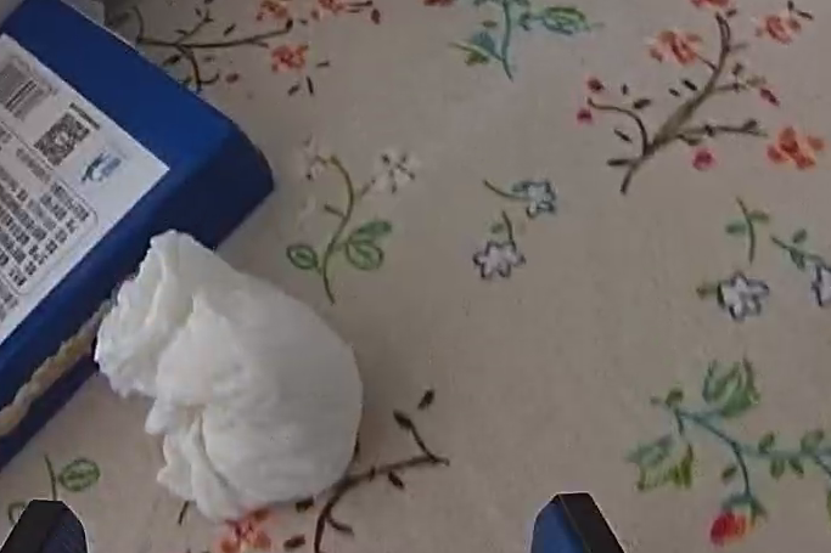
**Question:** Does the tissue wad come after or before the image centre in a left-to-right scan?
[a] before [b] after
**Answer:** a

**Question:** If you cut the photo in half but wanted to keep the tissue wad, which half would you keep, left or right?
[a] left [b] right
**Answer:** a

